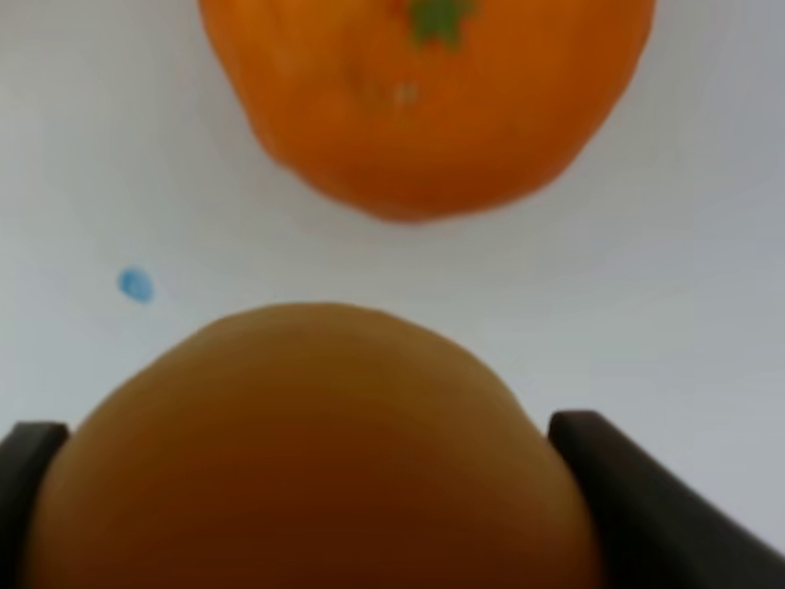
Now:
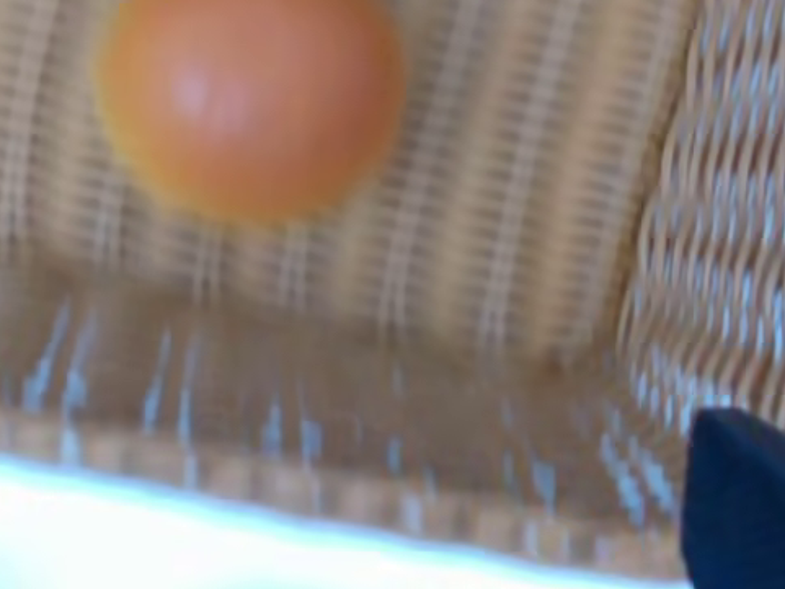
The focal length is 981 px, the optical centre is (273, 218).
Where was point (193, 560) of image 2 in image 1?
out of view
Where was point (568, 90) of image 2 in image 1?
out of view
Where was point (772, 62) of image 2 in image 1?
out of view
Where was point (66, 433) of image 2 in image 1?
out of view
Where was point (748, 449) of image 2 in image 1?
on the gripper
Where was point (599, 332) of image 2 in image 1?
out of view
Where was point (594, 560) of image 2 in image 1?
out of view
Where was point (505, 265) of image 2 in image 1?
out of view
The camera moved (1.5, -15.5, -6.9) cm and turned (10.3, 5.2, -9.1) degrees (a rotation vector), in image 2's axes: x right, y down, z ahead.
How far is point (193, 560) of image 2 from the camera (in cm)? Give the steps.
Match in image 1: out of view, so can't triangulate
Estimated depth ≈ 26.3 cm
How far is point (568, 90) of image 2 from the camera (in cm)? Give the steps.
Match in image 1: out of view, so can't triangulate
Estimated depth ≈ 24.1 cm
